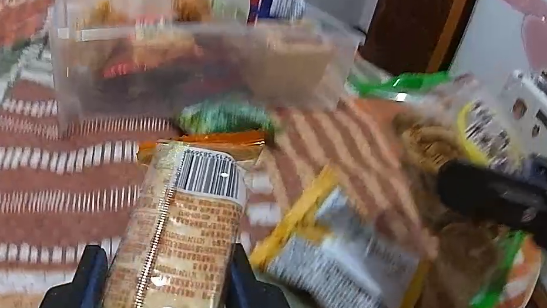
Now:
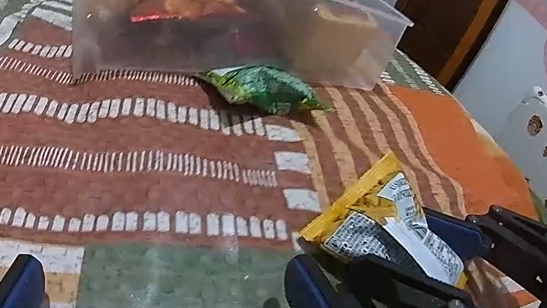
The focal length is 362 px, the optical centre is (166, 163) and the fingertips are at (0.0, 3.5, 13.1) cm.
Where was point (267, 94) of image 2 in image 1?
[227, 127]
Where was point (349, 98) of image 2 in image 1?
[311, 117]
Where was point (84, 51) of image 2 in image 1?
[68, 107]
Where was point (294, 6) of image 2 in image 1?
[249, 43]
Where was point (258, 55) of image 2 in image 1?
[223, 91]
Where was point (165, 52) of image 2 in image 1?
[139, 99]
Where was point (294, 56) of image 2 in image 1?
[254, 88]
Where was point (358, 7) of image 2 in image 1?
[311, 33]
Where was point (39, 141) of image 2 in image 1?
[35, 188]
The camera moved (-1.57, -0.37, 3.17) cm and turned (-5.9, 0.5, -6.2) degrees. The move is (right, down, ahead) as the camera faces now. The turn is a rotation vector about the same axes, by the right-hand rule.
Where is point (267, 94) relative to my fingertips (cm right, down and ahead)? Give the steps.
In image 1: (227, 127)
Lens distortion: small
Without the rotation = (227, 127) rotated by (5.9, -0.5, 6.2) degrees = (230, 96)
Parallax in x = 230 - 267 = -37 px
Pixels from centre = 230 - 166 = 64 px
Depth = (focal length * move right - pixels from centre * move ahead) / parallax = (362 * (-1.57) - 64 * 3.17) / (-37) = (-568.34 - 202.88) / (-37) = -771.22 / (-37) = 20.8 cm
Right of the camera ~ 6.0 cm
Down from the camera ~ -4.1 cm
Offset = (right, down, depth) - fingertips = (6.0, -4.1, 20.8) - (0.0, 3.5, 13.1) = (6.0, -7.6, 7.7) cm
Is that point where the fingertips would close? no
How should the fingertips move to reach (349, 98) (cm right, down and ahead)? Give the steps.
In image 1: (311, 117)
Lens distortion: too large to triangulate
Depth by eye ~ 25.3 cm
Right of the camera ~ 14.3 cm
Down from the camera ~ -5.1 cm
Offset = (right, down, depth) - fingertips = (14.3, -5.1, 25.3) - (0.0, 3.5, 13.1) = (14.3, -8.6, 12.2) cm
Is that point where the fingertips would close? no
